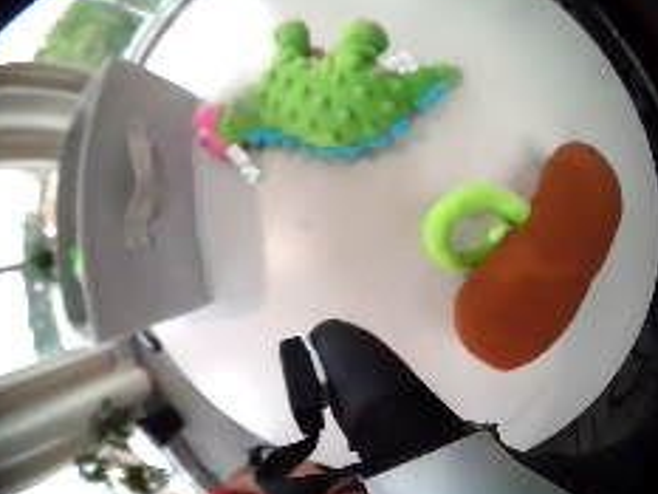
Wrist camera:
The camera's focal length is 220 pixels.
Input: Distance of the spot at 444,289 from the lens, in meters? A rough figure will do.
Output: 0.19 m.
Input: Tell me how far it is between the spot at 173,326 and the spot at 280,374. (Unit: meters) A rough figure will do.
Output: 0.21 m.
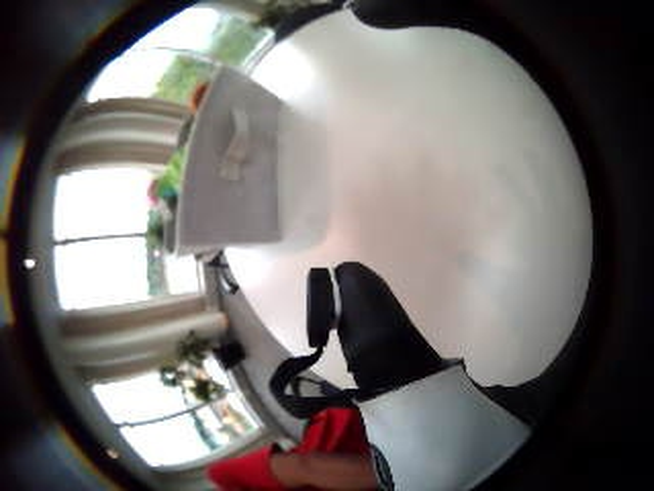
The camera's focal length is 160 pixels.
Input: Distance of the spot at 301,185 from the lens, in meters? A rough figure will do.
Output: 0.24 m.
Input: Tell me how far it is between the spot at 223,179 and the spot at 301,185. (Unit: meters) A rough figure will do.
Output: 0.11 m.
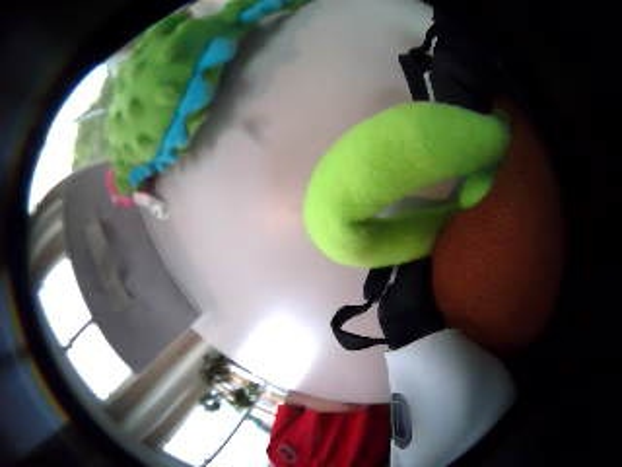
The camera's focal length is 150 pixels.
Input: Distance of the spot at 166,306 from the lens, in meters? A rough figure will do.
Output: 0.17 m.
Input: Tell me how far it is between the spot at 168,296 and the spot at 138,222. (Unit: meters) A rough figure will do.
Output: 0.12 m.
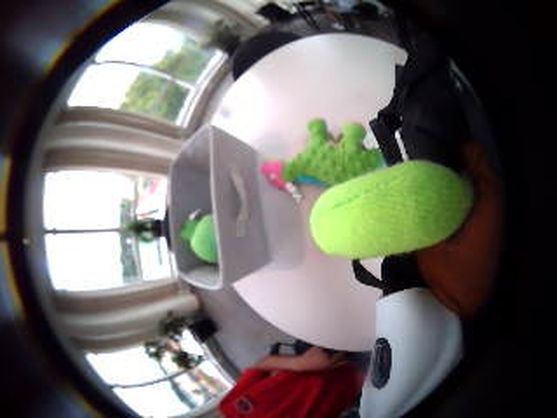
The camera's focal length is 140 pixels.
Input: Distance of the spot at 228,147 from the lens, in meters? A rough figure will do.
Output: 0.29 m.
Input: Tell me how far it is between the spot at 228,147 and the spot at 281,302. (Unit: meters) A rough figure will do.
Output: 0.40 m.
